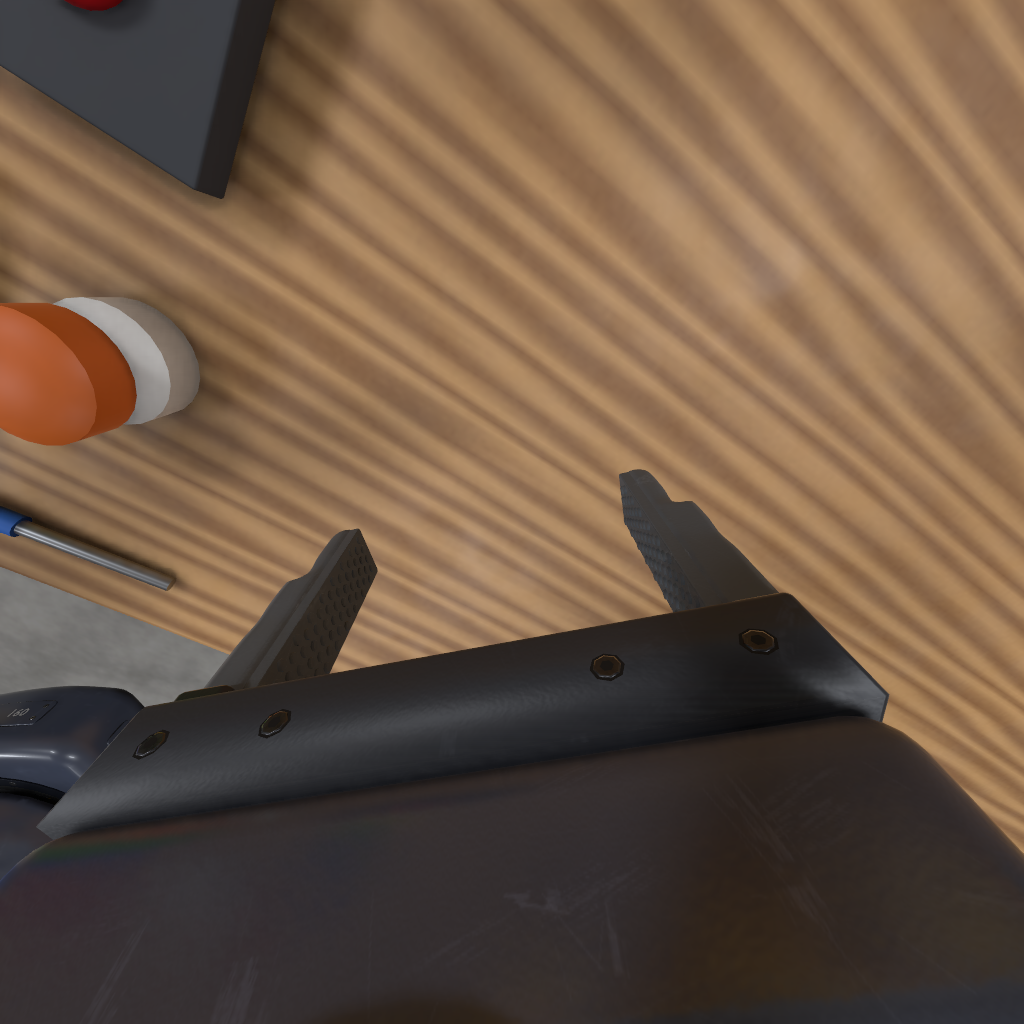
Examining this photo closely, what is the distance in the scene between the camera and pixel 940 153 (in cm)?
23.5

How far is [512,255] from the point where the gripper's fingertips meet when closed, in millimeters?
189

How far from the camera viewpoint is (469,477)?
1.053ft

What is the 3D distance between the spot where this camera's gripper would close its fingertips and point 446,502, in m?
0.181

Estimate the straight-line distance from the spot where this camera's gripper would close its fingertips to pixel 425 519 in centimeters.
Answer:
19.2

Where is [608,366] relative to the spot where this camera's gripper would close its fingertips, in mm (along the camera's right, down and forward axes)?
(73, -104, 129)

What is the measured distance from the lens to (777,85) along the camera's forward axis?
0.726ft

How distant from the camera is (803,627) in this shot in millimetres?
58

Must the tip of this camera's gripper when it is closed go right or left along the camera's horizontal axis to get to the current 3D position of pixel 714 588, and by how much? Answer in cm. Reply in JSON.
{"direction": "right", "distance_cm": 4.9}

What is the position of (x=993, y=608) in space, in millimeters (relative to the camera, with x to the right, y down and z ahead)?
(440, 88, 383)

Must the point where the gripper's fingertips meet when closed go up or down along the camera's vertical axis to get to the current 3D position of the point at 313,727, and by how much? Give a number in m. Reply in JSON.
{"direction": "down", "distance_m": 0.027}

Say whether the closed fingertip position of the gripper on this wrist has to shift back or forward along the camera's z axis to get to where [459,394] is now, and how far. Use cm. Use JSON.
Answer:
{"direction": "forward", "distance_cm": 13.7}

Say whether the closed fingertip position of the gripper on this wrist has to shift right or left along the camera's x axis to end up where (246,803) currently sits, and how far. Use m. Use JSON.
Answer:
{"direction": "left", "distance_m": 0.027}

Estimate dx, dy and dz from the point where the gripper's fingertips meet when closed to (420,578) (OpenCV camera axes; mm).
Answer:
(-72, 53, 208)

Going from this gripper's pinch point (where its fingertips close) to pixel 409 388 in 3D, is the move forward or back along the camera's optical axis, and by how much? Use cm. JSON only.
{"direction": "forward", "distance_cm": 13.5}

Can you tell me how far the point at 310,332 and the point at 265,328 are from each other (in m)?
0.029

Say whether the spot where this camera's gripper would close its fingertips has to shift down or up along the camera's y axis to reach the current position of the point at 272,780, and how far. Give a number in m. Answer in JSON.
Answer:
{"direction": "down", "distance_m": 0.031}

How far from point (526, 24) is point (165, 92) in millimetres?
176

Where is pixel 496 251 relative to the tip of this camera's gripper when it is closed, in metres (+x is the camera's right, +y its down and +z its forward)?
(-0.002, -0.163, 0.098)

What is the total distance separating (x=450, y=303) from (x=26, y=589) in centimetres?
186.8
